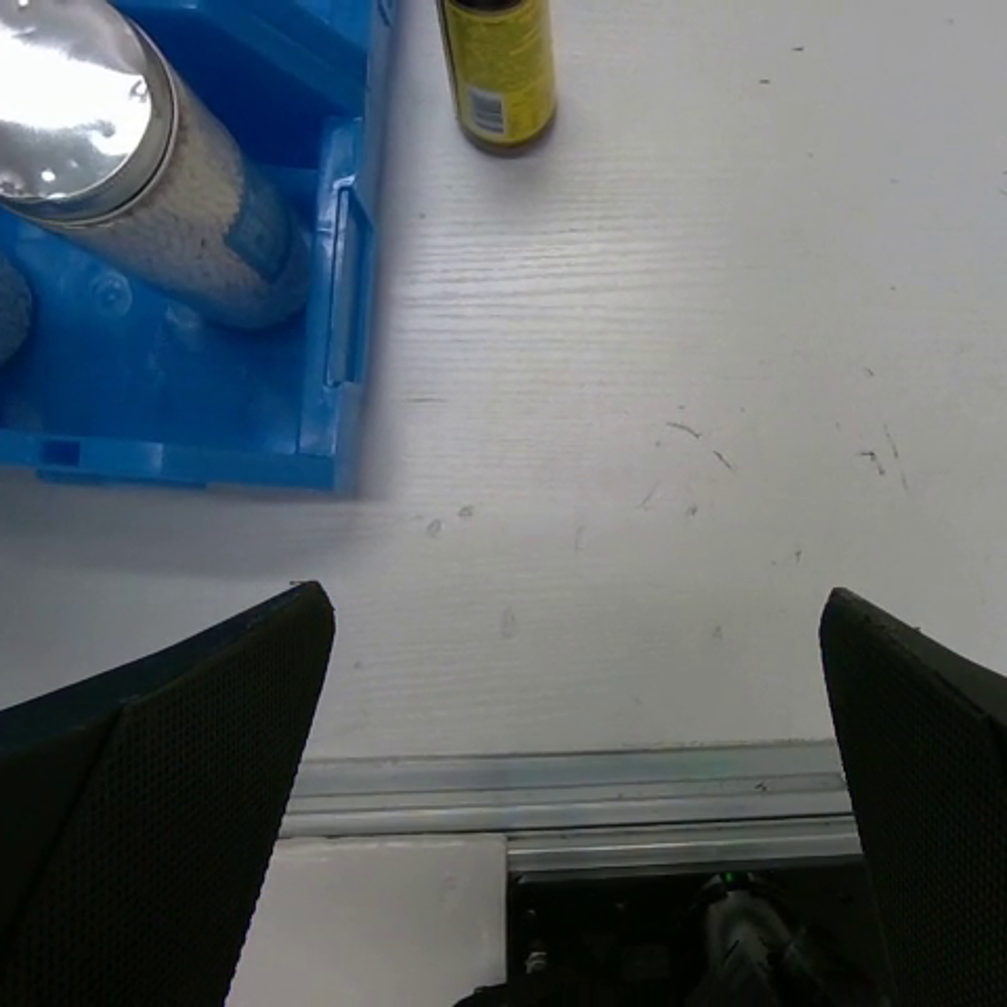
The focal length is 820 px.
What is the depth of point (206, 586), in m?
0.353
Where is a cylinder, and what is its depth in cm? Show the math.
Location: (70, 120)
Edge pixels: (77, 241), (171, 70)
Size in pixels = √((171 - 77)² + (241 - 70)²) = 195 px
Actual size ≈ 5.2 cm
Distance = focal length · actual size / size in pixels = 820 · 5.2 / 195 = 21.9 cm
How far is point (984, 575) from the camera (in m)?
0.374
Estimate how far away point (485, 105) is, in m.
0.319
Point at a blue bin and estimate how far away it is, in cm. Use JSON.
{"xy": [126, 389], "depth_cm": 34.9}
